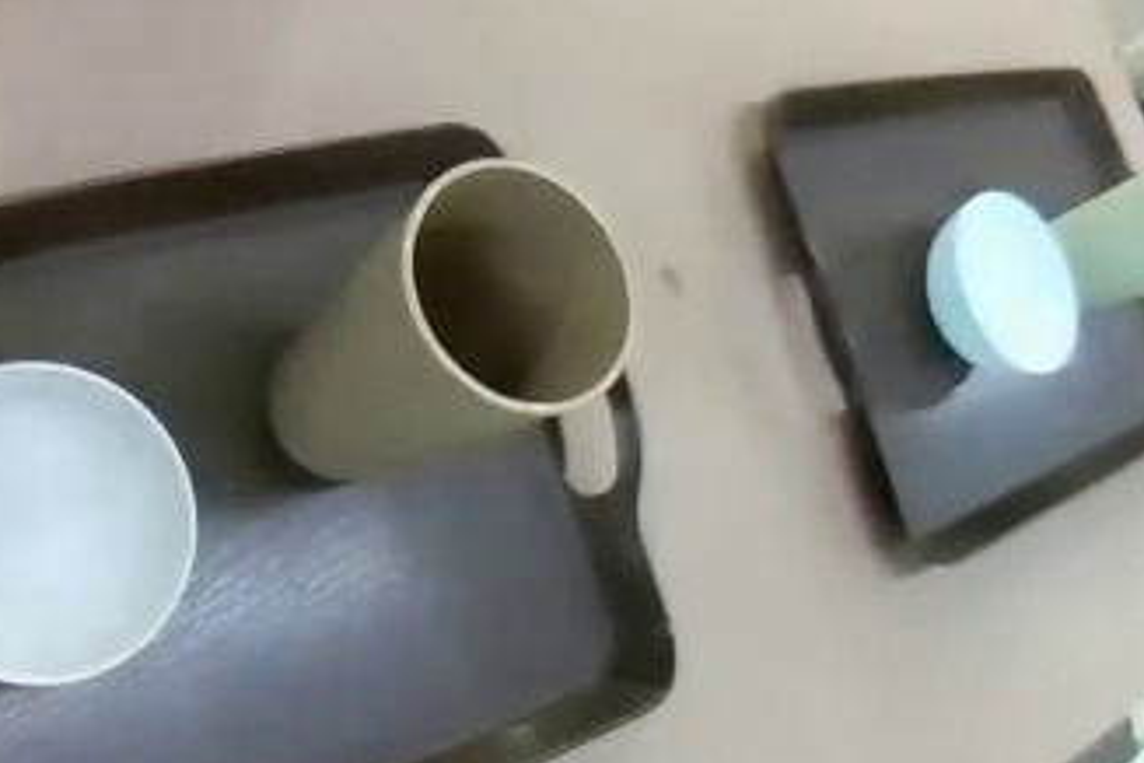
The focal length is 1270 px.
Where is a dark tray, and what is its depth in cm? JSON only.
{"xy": [407, 659], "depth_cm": 54.1}
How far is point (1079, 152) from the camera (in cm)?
86.4
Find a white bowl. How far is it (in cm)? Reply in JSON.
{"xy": [40, 519], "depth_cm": 46.3}
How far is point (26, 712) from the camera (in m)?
0.464
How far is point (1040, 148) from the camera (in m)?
0.839
